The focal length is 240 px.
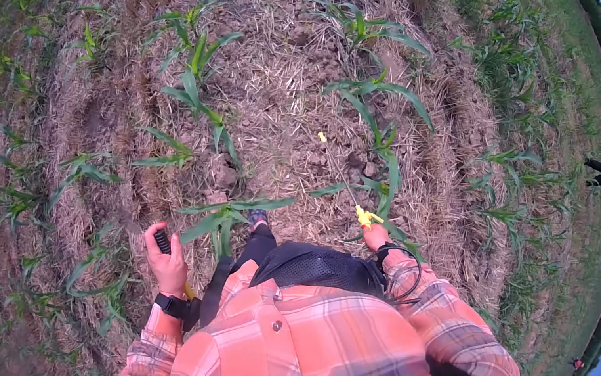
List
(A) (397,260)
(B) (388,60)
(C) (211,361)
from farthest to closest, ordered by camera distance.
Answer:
(B) (388,60) → (A) (397,260) → (C) (211,361)

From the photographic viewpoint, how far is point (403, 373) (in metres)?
0.153

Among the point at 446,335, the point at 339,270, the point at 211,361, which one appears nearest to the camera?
the point at 211,361

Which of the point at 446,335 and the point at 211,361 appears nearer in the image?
the point at 211,361

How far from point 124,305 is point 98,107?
1.216 meters

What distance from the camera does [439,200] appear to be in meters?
1.371

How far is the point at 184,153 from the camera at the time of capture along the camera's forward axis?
1006 millimetres

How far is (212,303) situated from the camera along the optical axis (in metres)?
0.392

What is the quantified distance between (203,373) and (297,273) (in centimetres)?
21.2

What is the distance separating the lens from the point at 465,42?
1516 mm

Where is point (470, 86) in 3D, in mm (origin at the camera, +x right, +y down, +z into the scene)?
(1385, -797, 1489)

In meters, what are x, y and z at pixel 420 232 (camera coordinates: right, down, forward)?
(0.725, 0.274, 1.333)

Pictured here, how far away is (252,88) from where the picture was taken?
118.9 centimetres

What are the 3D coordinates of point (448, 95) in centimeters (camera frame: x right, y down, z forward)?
(100.0, -59.9, 132.5)

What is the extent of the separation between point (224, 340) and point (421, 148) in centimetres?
145.4

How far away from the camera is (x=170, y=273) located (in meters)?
0.347

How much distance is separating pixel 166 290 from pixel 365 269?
1.102 ft

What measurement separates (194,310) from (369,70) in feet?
4.647

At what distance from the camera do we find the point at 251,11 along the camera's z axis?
1153mm

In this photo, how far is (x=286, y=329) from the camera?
21.1 cm

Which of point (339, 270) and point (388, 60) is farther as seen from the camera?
point (388, 60)

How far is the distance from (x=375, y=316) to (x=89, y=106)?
1.643m

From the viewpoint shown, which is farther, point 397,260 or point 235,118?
point 235,118
